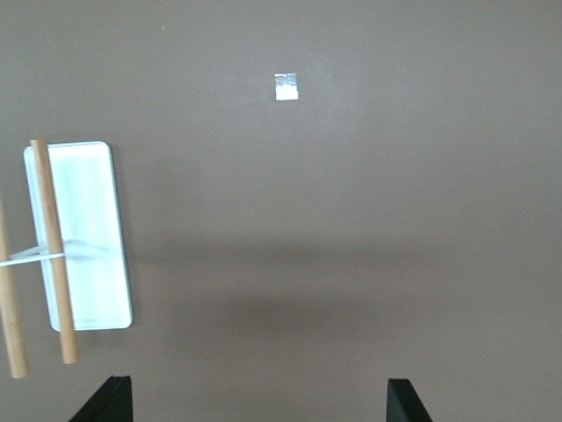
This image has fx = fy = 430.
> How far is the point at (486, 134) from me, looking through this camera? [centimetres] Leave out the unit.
51.6
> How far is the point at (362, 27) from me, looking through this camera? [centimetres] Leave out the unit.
50.6
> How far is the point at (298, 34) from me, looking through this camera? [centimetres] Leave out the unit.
51.0
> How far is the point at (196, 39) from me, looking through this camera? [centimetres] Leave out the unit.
51.5
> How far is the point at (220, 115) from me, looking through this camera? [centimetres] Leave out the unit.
52.6
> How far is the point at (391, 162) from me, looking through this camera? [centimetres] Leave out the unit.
52.5
